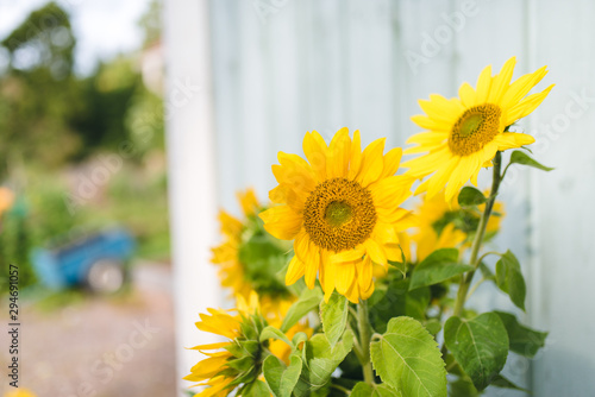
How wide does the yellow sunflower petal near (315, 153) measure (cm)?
1.9 centimeters
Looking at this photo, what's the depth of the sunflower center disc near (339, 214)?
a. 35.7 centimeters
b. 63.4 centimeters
b. 63.4 centimeters
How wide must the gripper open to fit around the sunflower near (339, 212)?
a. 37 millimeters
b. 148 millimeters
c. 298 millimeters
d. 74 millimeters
b. 148 millimeters
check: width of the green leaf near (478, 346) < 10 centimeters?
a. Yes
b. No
a. Yes
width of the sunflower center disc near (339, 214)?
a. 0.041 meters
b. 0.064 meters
b. 0.064 meters
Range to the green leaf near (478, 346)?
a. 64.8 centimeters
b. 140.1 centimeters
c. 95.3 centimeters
a. 64.8 centimeters
